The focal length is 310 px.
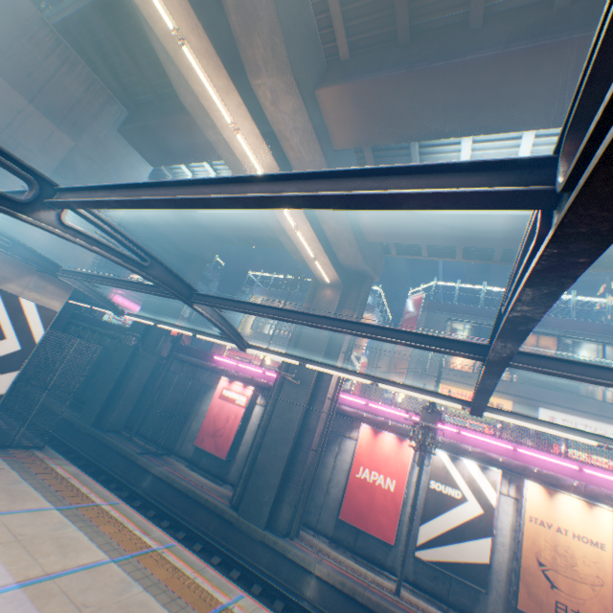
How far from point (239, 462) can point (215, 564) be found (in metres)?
6.21

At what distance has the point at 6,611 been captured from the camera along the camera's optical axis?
5637 mm

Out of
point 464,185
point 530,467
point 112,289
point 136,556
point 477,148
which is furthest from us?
point 112,289

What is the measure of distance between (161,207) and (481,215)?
11561 mm

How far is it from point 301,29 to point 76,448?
74.6ft

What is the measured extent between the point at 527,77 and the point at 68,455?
25.3m

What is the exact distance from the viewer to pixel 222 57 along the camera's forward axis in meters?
7.91

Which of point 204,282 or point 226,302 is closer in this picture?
point 226,302

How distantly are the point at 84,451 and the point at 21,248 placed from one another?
14084mm

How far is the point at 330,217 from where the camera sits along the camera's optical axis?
1330cm

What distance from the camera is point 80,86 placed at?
497 inches

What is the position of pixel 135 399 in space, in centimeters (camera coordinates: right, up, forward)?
(-1207, -659, 2164)

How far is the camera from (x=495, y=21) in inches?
301

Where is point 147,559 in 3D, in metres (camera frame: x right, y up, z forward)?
(-4.45, -7.12, 8.61)

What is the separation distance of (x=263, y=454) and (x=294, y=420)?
218 centimetres

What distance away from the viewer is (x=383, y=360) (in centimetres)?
3484

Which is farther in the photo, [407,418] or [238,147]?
[407,418]

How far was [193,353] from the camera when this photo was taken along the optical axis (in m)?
23.5

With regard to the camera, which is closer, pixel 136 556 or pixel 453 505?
pixel 136 556

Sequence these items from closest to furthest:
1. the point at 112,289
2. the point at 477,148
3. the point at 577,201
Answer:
the point at 577,201 < the point at 477,148 < the point at 112,289

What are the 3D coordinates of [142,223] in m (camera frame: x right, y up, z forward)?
(-11.04, 5.57, 20.59)

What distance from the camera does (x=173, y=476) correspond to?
1620 centimetres

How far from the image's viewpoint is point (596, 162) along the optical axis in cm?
118
